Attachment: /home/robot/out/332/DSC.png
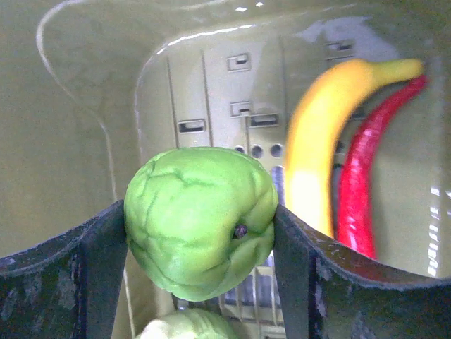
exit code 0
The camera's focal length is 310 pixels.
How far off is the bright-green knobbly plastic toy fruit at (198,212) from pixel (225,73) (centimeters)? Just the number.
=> 17.4
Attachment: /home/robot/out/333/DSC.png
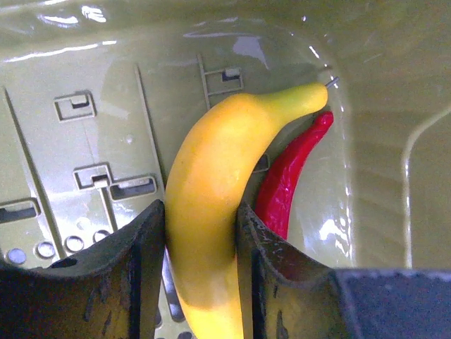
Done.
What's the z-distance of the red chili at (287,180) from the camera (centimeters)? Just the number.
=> 16.1
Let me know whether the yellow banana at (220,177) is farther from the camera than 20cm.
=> No.
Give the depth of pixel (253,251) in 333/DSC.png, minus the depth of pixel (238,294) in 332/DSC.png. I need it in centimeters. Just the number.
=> -19.1
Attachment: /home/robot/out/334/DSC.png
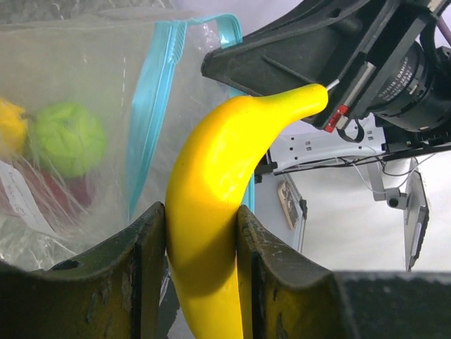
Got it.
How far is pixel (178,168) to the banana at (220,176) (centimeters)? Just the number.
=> 1.7
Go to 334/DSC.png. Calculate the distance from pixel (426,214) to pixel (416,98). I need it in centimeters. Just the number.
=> 53.7
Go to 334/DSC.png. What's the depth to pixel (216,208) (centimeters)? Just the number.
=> 12.2
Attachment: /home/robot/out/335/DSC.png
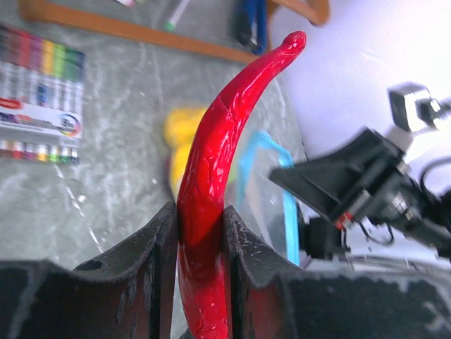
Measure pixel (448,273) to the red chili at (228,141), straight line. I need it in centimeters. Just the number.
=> 60.6
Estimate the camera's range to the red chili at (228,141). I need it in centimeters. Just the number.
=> 13.4
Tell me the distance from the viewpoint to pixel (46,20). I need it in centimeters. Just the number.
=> 33.6
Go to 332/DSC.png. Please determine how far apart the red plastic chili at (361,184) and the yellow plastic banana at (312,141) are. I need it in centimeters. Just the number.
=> 5.1
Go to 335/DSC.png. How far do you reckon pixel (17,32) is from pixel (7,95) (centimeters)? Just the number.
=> 7.2
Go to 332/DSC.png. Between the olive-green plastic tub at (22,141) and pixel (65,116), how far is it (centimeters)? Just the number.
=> 3.7
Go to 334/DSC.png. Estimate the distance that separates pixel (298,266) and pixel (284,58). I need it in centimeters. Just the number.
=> 14.8
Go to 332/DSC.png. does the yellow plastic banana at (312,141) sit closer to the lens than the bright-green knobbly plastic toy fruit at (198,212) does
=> No.
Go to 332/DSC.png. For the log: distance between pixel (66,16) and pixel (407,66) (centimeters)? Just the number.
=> 22.0
